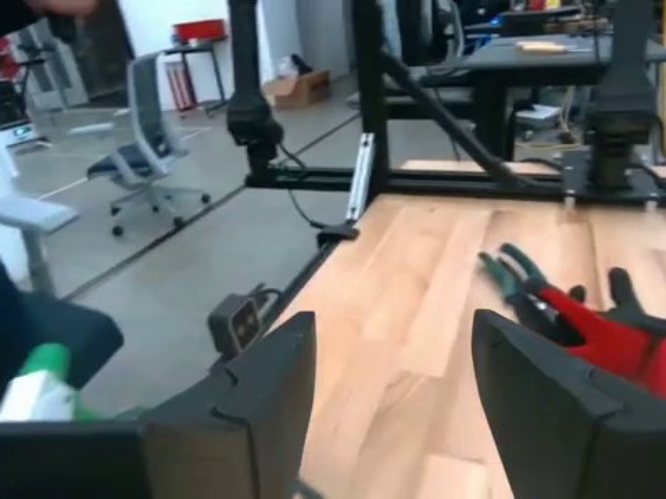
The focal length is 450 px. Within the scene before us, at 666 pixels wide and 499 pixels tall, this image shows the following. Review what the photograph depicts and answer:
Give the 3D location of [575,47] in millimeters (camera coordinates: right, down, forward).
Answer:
(600, -500, 1079)

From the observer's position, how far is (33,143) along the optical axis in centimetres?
524.0

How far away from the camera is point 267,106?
83.1 cm

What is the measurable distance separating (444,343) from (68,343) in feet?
2.88

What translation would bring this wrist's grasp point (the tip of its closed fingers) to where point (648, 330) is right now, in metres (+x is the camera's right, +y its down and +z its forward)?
(0.227, 0.043, 0.223)

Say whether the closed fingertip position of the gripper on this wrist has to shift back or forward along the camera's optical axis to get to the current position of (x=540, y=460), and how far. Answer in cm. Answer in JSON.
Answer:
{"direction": "back", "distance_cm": 3.5}

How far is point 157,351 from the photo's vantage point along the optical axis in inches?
70.74

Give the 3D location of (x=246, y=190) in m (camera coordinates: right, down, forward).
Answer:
(-0.628, -0.429, 3.312)

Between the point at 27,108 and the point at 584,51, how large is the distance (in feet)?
20.69

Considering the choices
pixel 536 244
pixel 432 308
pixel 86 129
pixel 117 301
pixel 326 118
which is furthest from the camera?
pixel 326 118

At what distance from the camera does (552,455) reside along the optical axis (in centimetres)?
6.9

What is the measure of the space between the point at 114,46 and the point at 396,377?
6270 mm

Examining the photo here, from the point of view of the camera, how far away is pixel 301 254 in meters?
2.37

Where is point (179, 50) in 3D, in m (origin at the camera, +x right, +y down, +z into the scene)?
(-1.830, -2.385, 5.457)

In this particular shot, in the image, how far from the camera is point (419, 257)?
1.918 feet

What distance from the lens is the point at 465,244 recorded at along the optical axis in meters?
0.60

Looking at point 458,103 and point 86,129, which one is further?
point 86,129

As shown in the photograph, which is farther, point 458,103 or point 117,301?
point 117,301

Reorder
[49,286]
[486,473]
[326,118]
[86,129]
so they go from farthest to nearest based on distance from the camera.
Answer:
1. [326,118]
2. [86,129]
3. [49,286]
4. [486,473]

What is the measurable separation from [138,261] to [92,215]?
3.210 feet

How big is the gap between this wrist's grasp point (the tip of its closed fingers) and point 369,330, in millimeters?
365

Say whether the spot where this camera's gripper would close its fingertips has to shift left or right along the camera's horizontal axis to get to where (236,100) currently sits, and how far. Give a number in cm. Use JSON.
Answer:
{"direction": "left", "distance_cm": 18.8}

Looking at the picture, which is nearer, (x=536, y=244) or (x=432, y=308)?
(x=432, y=308)

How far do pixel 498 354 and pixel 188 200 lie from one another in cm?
335.7

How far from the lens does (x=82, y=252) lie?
8.822 ft

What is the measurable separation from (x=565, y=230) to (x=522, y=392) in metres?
0.59

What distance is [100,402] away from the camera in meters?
1.59
